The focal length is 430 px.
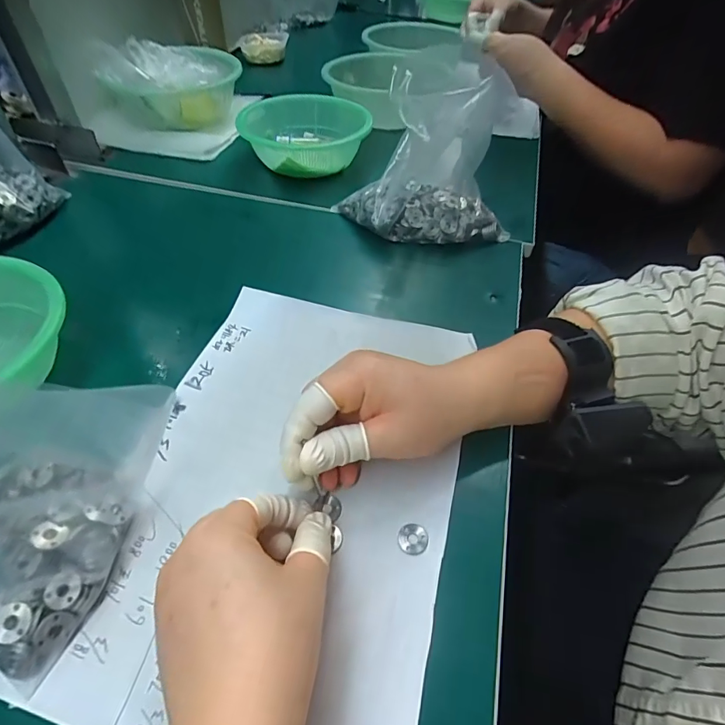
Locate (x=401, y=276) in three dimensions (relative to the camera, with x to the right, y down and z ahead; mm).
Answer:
(38, -84, 420)

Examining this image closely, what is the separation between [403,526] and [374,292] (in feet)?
0.712

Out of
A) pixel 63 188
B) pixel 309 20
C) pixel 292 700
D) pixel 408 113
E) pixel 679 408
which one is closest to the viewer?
pixel 292 700

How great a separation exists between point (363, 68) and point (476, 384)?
686 mm

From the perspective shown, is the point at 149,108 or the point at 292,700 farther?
the point at 149,108

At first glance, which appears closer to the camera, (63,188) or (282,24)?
(63,188)

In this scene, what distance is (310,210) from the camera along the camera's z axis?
0.489 metres

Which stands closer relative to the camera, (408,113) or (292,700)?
(292,700)

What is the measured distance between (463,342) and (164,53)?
0.640m

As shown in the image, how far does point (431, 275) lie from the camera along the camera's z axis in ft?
1.387

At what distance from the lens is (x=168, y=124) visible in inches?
22.70

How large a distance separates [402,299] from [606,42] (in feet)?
1.544

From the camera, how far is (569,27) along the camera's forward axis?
625 millimetres

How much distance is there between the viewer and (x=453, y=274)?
427 millimetres

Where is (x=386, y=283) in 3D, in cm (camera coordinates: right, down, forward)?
(2.3, -7.5, 41.1)

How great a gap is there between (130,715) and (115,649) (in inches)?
1.20

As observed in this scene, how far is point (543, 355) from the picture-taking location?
0.922 ft

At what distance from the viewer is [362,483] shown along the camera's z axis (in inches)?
10.71

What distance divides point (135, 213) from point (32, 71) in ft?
0.698

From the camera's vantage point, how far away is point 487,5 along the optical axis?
644mm

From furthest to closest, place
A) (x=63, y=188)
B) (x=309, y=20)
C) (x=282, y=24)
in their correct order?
(x=309, y=20), (x=282, y=24), (x=63, y=188)

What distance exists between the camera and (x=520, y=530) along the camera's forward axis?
480mm

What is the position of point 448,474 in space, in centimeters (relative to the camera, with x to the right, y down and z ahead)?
(5.5, 7.1, 27.4)
